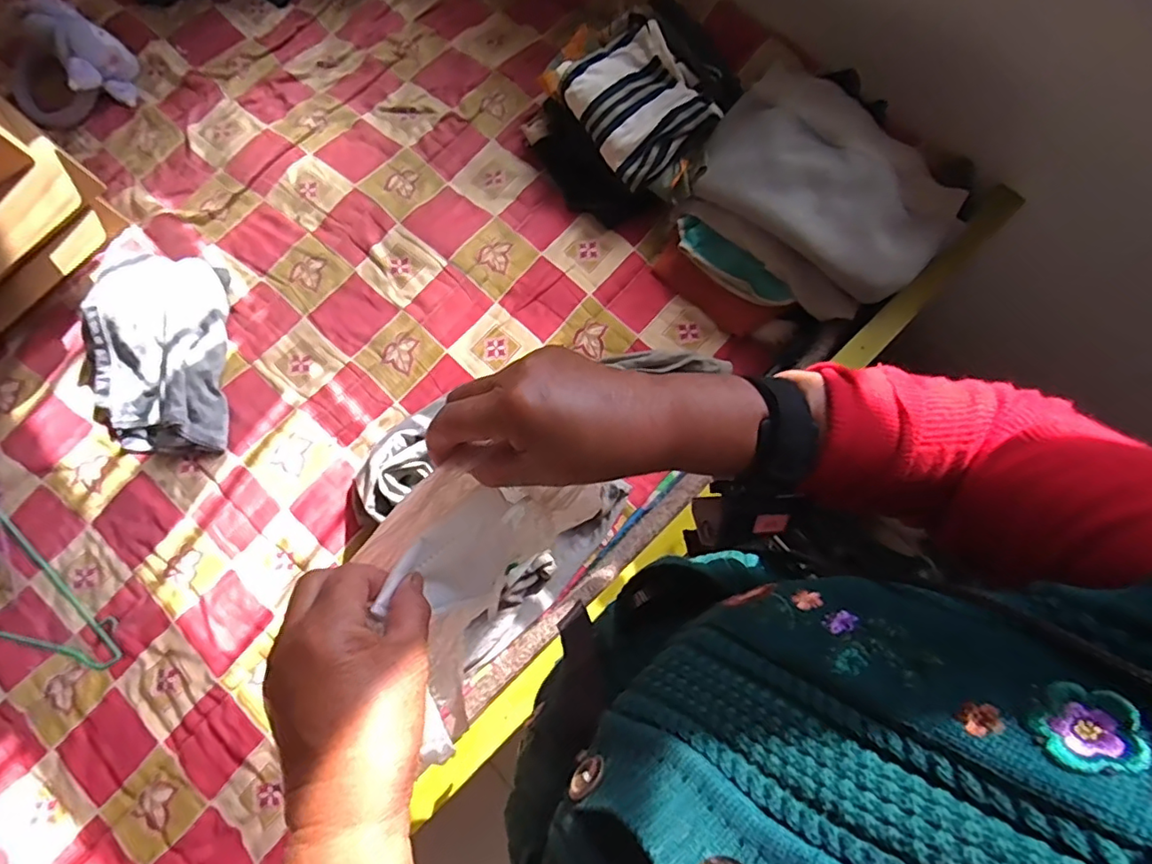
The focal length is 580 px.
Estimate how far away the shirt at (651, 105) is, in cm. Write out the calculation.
Opposite edges: (581, 58), (671, 184)
Real size ≈ 21.8 cm
Size in pixels = sqrt((671 - 581)^2 + (184 - 58)^2) = 155 px
Distance from the camera = focal length * real size / size in pixels = 580 * 21.8 / 155 = 81.6 cm
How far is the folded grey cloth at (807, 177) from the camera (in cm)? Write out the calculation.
Opposite edges: (723, 117), (917, 274)
Real size ≈ 33.2 cm
Size in pixels = sqrt((917 - 723)^2 + (274 - 117)^2) = 250 px
Distance from the camera = focal length * real size / size in pixels = 580 * 33.2 / 250 = 77.0 cm
